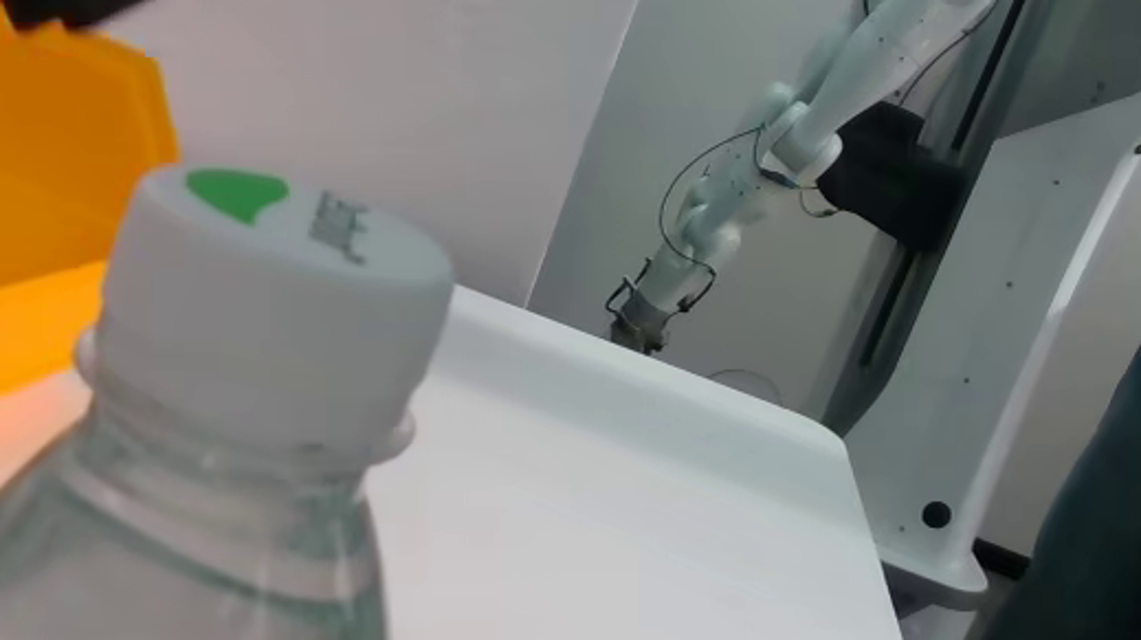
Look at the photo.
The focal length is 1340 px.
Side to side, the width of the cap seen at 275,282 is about 3.1 centimetres.
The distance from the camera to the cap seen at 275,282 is 11.9 centimetres.
